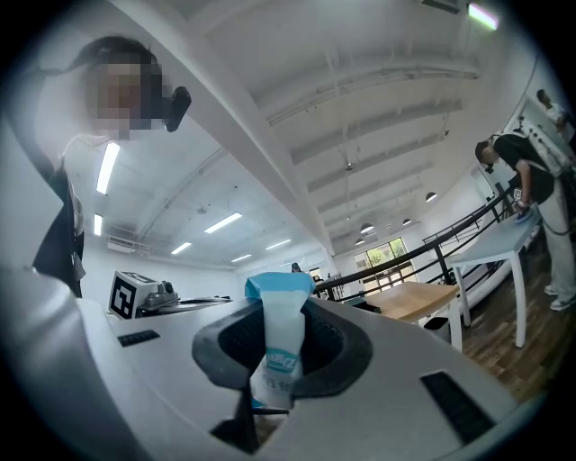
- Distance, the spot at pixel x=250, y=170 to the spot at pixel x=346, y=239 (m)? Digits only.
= 8.179
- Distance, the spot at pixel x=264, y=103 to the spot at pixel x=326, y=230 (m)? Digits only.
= 6.467
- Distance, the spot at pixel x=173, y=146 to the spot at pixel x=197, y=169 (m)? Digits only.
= 0.663
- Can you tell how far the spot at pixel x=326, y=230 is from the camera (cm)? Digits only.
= 724.7
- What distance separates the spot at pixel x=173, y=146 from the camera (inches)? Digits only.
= 69.7
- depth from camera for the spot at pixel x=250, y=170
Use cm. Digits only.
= 129.3
